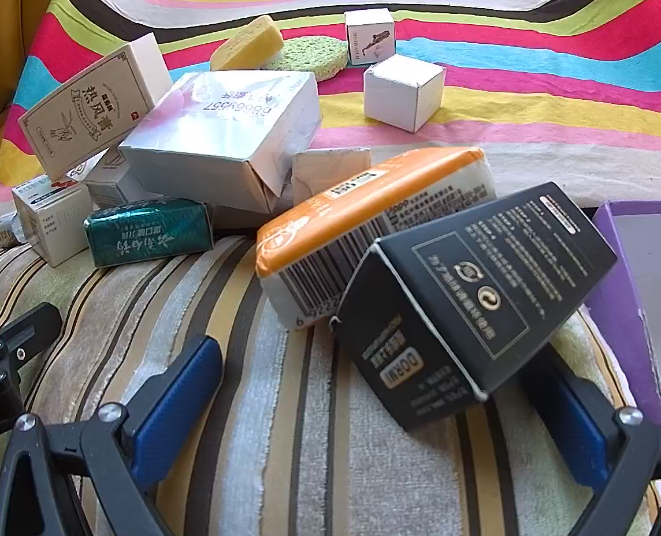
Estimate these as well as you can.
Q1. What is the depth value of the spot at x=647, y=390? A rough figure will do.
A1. 0.11 m

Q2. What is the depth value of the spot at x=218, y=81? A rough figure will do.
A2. 0.16 m

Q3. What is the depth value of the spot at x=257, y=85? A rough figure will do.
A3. 0.15 m

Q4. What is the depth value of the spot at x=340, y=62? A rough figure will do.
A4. 0.26 m

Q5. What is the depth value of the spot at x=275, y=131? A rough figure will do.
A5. 0.14 m

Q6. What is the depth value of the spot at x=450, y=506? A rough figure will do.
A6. 0.07 m

